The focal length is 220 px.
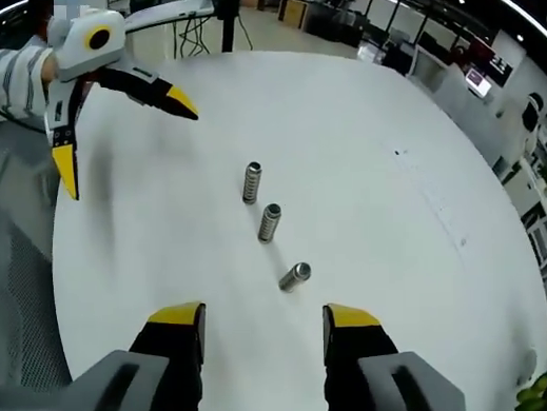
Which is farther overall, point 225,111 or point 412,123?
point 412,123

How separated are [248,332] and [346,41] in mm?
5066

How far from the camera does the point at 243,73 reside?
1.490 ft

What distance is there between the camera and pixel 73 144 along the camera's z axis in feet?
0.42

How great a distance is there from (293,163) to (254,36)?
3.60 meters

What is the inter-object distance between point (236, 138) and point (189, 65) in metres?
0.32

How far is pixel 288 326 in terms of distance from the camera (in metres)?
0.20

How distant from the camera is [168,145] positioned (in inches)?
11.50

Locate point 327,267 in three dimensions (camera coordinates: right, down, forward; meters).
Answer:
(0.060, 0.068, 0.237)

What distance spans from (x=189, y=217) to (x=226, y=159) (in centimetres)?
10.0

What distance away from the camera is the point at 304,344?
0.19 m

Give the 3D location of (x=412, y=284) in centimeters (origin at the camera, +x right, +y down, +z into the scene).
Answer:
(18.7, 10.3, 24.3)

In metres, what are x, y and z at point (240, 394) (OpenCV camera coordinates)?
(-0.027, 0.174, 0.149)

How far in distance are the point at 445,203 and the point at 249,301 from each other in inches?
15.85

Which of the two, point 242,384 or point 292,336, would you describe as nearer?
point 242,384

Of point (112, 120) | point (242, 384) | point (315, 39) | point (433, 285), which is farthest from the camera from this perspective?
point (315, 39)

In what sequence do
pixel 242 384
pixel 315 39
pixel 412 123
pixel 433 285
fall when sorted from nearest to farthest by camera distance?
pixel 242 384, pixel 433 285, pixel 412 123, pixel 315 39

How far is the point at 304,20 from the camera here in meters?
3.32

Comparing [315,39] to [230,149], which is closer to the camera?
[230,149]

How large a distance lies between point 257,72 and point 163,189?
38.4cm

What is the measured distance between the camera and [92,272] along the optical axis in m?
0.18

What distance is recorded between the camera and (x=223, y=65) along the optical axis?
18.44 inches

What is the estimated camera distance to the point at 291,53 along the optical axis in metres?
0.60
